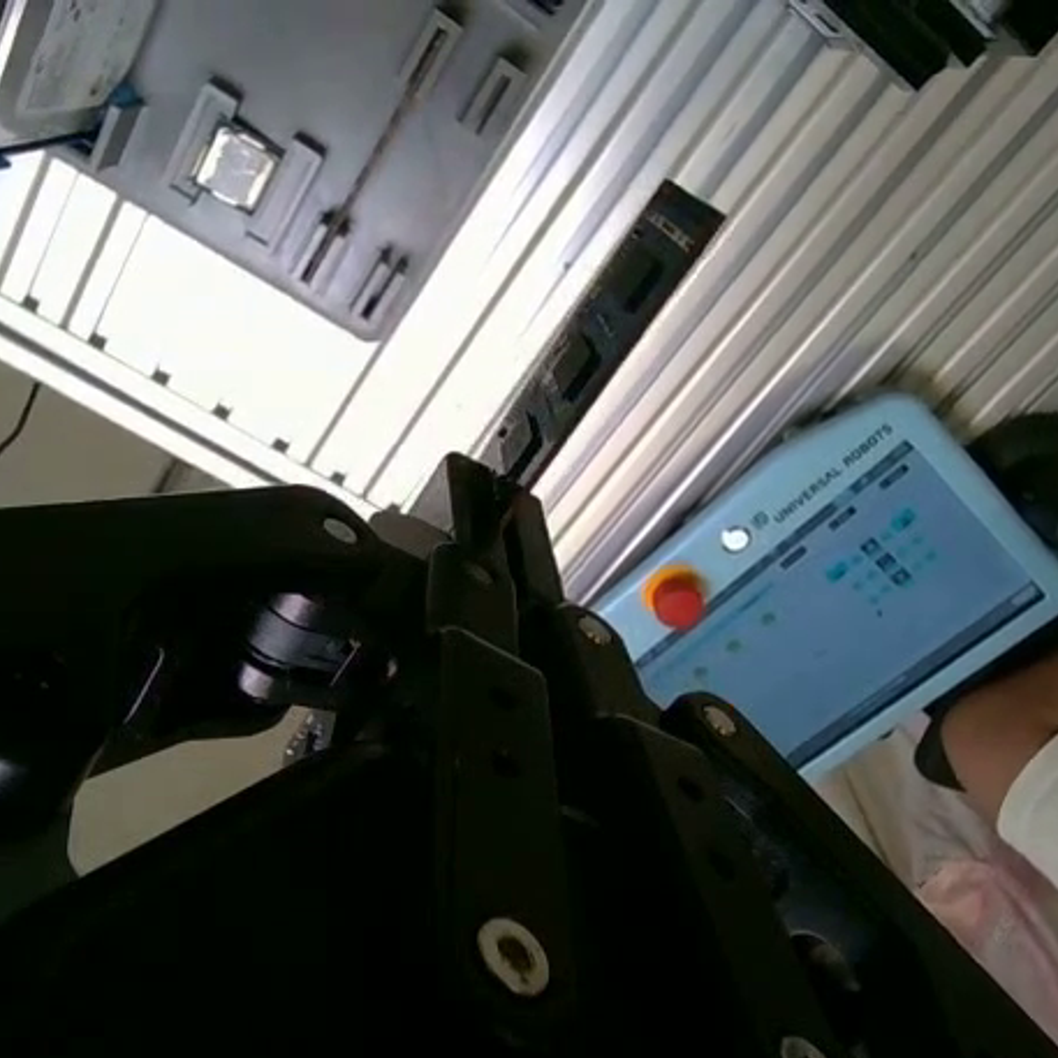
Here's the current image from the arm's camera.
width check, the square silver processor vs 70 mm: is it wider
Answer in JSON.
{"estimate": false}

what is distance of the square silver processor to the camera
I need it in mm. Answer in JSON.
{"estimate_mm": 457}

